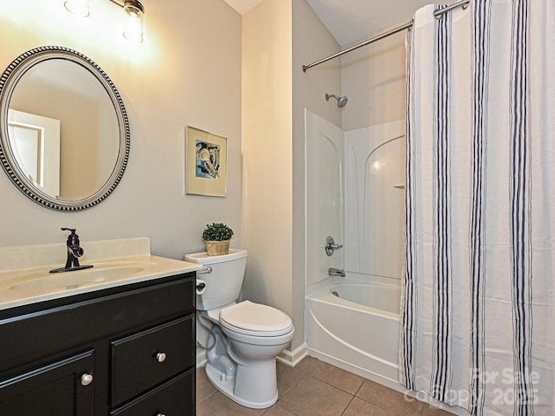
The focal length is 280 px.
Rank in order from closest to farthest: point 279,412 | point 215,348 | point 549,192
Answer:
point 549,192 < point 279,412 < point 215,348

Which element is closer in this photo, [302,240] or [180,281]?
[180,281]

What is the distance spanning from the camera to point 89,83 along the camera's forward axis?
4.49ft

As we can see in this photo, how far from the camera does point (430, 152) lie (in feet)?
5.08

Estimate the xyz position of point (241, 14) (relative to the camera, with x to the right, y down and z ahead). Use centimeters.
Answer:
(-29, -157, 225)

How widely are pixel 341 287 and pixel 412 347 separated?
2.85ft

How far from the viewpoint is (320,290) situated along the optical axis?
7.23 feet

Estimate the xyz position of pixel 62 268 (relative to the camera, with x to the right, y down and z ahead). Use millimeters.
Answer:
(-909, 257, 1176)

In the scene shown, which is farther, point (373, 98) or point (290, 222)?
point (373, 98)

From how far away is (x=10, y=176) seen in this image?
3.71 feet

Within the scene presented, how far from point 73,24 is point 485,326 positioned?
8.11ft

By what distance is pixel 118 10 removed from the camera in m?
1.48

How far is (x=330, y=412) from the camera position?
1.47 metres

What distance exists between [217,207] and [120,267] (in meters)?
0.86

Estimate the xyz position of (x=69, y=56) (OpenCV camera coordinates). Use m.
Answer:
(-0.97, -0.71, 1.30)

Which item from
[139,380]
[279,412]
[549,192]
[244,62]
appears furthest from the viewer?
[244,62]

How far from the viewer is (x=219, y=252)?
1.77 m

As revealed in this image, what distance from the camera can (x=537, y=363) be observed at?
1.25 m

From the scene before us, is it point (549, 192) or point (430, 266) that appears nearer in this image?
point (549, 192)

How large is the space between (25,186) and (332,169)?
6.65 feet

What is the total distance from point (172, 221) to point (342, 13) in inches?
83.4

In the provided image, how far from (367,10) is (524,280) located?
7.18ft

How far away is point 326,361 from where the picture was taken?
1942 mm
